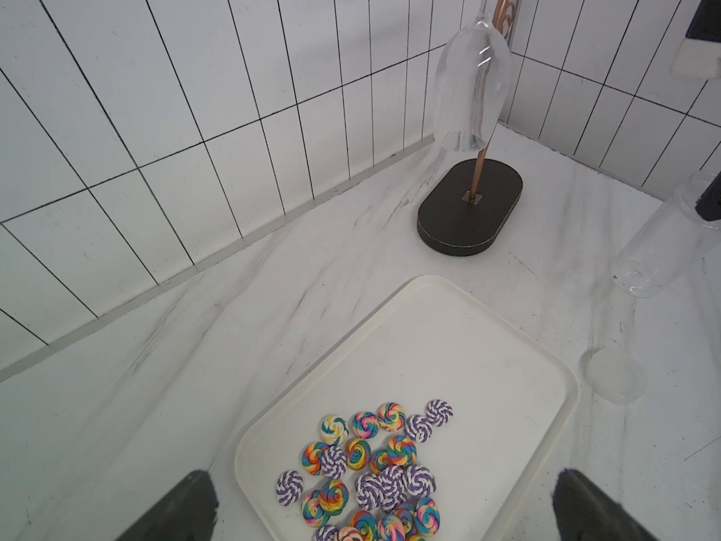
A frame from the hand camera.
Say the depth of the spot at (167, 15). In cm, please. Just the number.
36
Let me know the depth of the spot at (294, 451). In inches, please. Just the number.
13
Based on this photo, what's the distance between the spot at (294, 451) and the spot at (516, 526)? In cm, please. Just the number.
20
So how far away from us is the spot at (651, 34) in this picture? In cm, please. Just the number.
53
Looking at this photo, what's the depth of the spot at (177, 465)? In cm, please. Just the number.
32
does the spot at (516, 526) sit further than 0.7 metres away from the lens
Nope.
